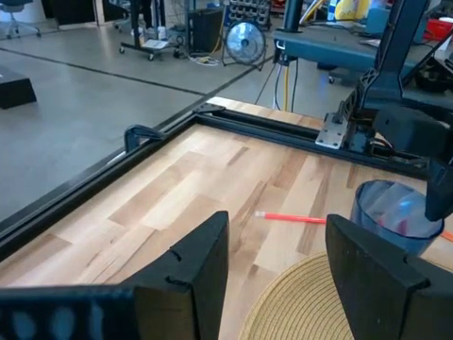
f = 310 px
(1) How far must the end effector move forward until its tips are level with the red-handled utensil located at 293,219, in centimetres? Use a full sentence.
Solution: The fingertips would draw even with the red-handled utensil located at 293,219 after a forward move of 31.4 centimetres.
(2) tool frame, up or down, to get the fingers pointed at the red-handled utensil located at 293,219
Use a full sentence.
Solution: For pointing at the red-handled utensil located at 293,219, the required vertical shift in the gripper's frame is down.
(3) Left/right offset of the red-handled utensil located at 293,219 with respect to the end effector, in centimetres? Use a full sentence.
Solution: Measured left/right from the fingertips, the red-handled utensil located at 293,219 sits 4.8 centimetres right.
